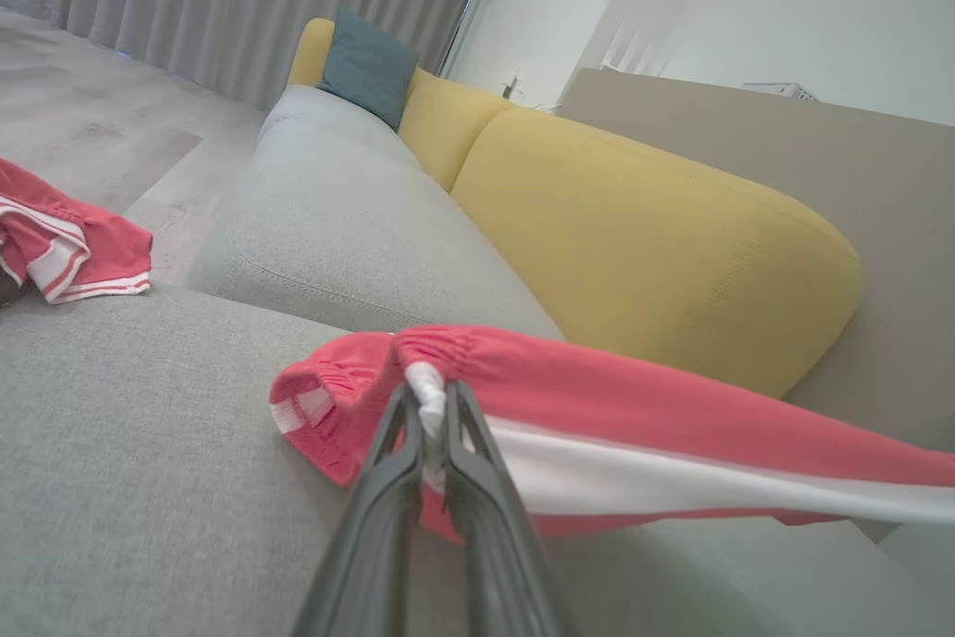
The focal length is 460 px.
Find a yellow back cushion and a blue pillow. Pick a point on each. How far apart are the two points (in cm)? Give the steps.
Yellow back cushion: pixel (654, 234), depth ≈ 71.0 cm
Blue pillow: pixel (369, 60), depth ≈ 231.5 cm
Difference in the image plane ≈ 148.6 cm
Depth difference = 231.5 - 71.0 = 160.5 cm
Straight-line distance = √(difference in the image plane² + depth difference²) = √(148.6² + 160.5²) = 218.7 cm
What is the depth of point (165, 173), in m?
1.48
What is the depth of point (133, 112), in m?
1.87
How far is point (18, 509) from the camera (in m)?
0.16
